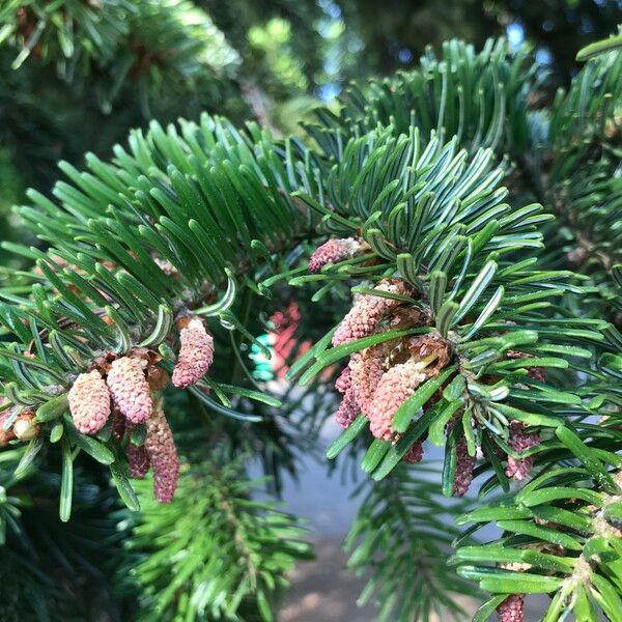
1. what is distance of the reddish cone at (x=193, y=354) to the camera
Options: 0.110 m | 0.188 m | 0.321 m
0.188 m
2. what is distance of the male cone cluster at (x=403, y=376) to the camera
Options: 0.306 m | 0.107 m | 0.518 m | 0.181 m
0.181 m
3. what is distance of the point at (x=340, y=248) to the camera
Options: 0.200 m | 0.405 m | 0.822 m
0.200 m
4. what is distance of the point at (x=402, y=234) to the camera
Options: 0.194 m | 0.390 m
0.194 m
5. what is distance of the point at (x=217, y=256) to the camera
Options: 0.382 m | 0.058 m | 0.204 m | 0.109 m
0.204 m
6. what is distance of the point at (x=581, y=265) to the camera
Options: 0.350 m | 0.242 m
0.242 m
